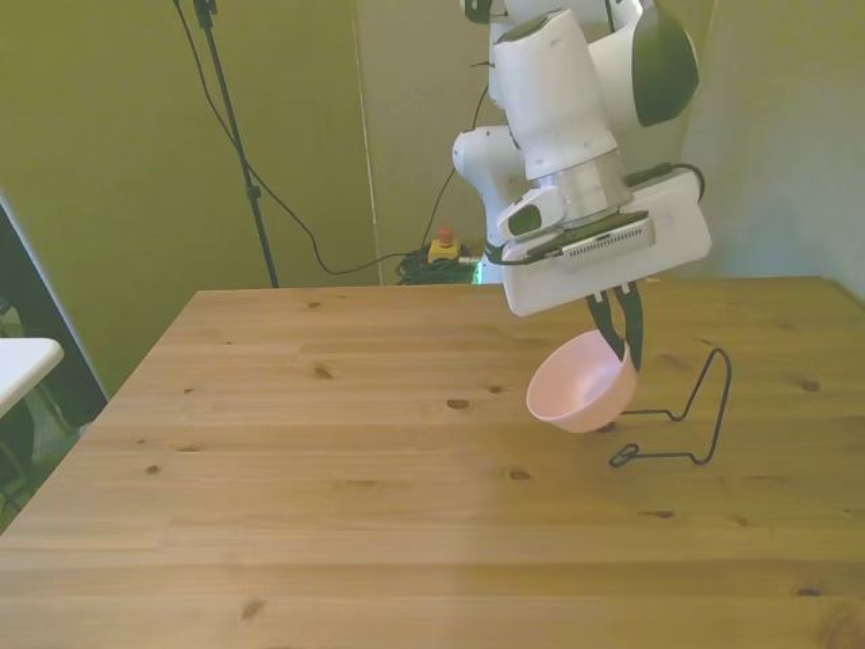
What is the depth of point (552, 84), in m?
0.447
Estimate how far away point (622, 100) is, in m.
0.508
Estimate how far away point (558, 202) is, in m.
0.479
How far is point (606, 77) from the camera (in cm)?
50.4
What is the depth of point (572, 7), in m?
0.632
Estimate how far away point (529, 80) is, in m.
0.451
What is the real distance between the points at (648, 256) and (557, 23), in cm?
21.9
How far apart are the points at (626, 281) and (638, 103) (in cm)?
16.8
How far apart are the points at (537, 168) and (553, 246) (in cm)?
7.6
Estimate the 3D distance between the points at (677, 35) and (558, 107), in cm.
14.3
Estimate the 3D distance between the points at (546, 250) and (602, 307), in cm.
8.2
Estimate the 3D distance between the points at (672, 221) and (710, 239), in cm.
3.9
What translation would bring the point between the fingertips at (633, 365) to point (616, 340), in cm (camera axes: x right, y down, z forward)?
-2.3, -2.7, -1.8
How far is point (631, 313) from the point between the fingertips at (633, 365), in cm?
6.2
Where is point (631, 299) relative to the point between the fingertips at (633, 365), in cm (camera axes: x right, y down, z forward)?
-1.3, -6.8, -3.2
